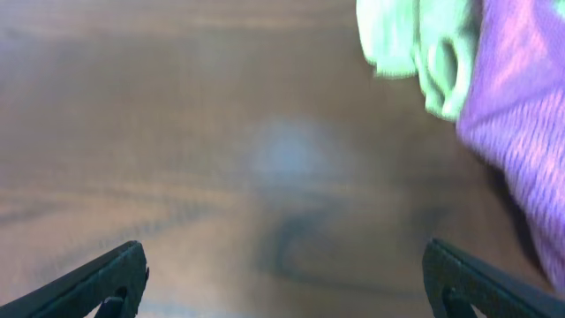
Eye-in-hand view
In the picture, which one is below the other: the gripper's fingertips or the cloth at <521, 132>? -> the gripper's fingertips
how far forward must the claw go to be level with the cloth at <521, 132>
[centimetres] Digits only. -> 9.0
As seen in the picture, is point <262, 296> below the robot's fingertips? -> yes
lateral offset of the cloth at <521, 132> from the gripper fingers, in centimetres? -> right 14.5
